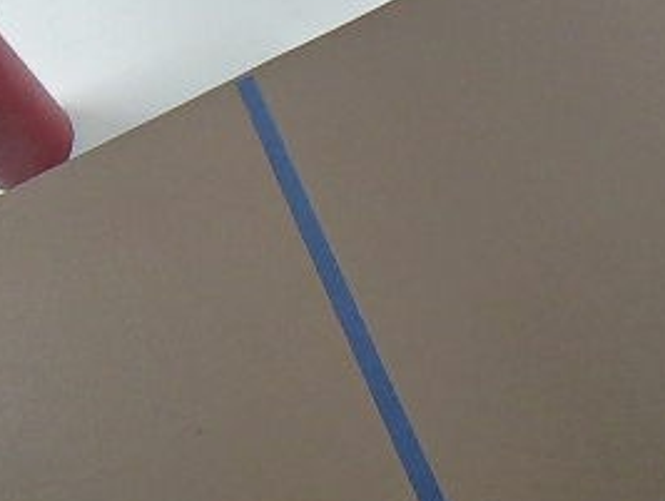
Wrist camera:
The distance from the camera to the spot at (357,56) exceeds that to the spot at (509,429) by 10.9 centimetres.
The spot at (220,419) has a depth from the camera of 51.4 centimetres.
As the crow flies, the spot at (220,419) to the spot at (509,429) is 12.9 centimetres.
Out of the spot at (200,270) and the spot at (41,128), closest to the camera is the spot at (200,270).
